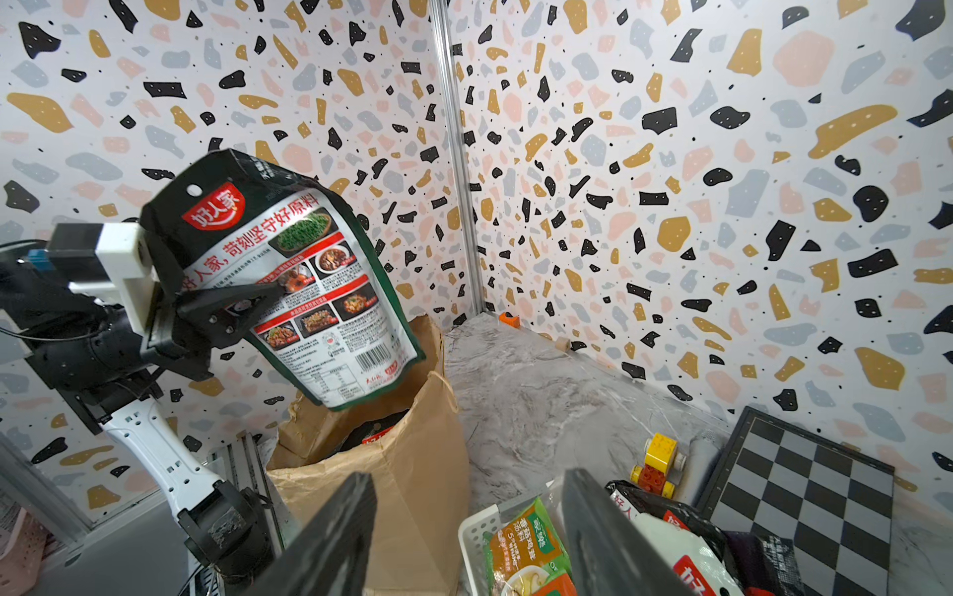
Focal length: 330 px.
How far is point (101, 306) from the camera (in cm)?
29.9
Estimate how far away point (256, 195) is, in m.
0.27
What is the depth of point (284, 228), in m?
0.29
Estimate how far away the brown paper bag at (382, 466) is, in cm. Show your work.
True span ≈ 23.3 cm
Opposite edges: (276, 488), (465, 450)
Apparent span = √((465 − 276)² + (488 − 450)²) = 193 px
Distance from the camera = focal length × true span ÷ apparent span = 330 × 23.3 ÷ 193 = 39.8 cm
